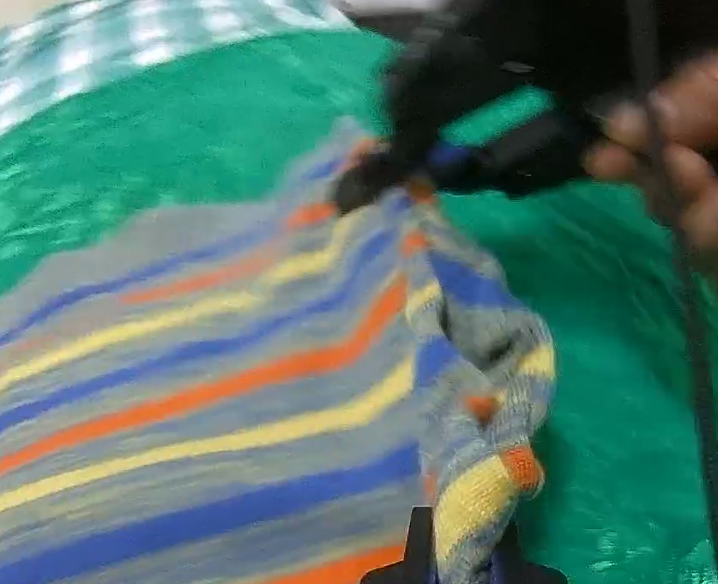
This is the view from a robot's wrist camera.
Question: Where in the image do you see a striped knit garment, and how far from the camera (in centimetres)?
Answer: (81, 437), 17 cm

